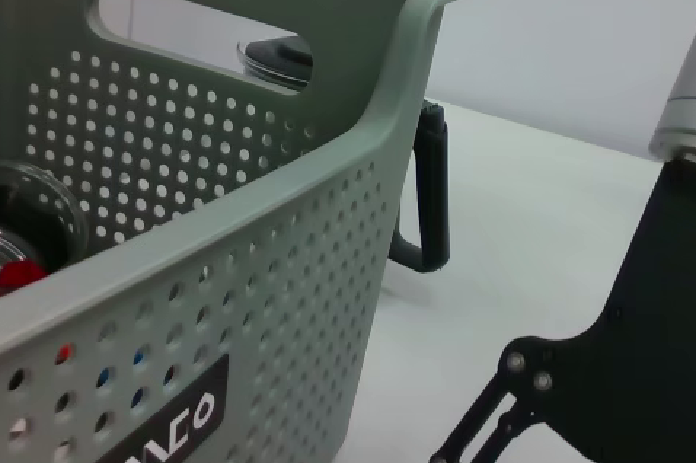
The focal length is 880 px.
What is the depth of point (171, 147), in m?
0.398
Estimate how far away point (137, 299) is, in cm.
17.2
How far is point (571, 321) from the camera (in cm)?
50.7
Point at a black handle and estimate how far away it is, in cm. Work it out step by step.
Position in the image: (430, 149)
Edges: (415, 271), (446, 132)
Apparent size = √((446 − 415)² + (271 − 132)²) = 142 px
Actual size ≈ 7.9 cm
Depth = focal length × actual size / apparent size = 880 × 7.9 / 142 = 49.0 cm
